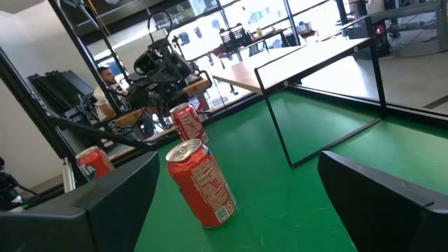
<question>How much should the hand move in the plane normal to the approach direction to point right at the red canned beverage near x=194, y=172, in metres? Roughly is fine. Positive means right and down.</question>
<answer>[-0.05, 0.11]</answer>
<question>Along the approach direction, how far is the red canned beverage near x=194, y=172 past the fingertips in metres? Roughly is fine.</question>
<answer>0.17</answer>
